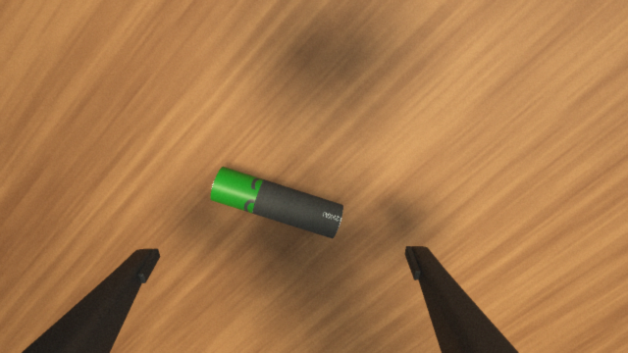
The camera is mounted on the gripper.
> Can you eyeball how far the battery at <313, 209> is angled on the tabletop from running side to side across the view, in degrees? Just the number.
18
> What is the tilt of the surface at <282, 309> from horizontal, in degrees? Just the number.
0
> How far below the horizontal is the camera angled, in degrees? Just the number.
72
